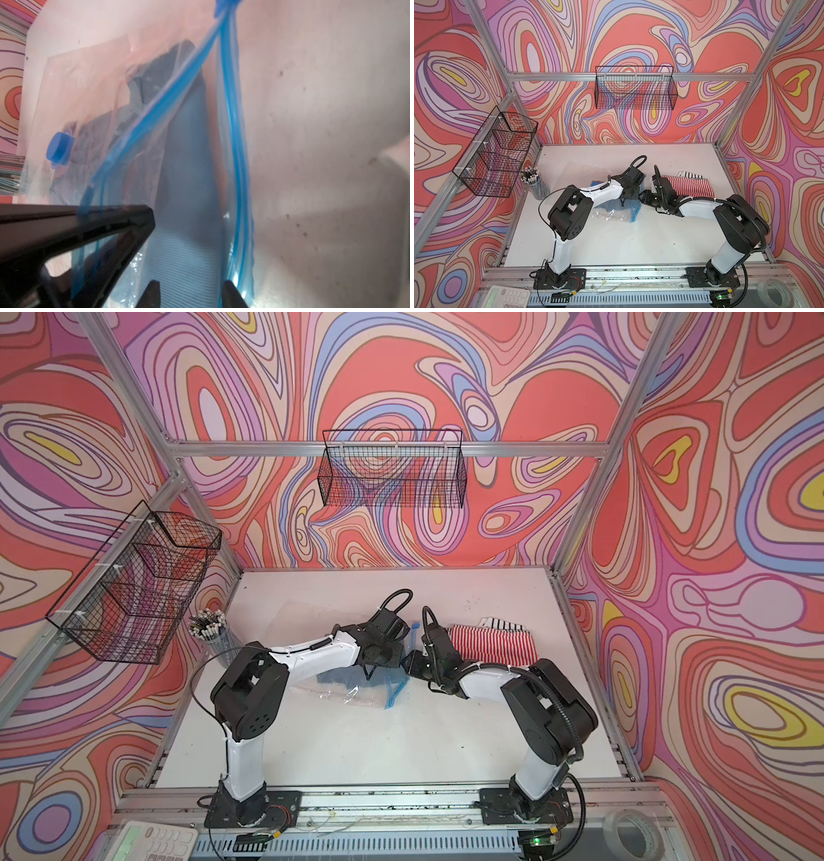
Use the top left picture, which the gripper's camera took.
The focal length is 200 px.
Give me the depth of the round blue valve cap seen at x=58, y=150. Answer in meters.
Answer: 0.234 m
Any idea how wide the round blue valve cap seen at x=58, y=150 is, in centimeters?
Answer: 2.9 cm
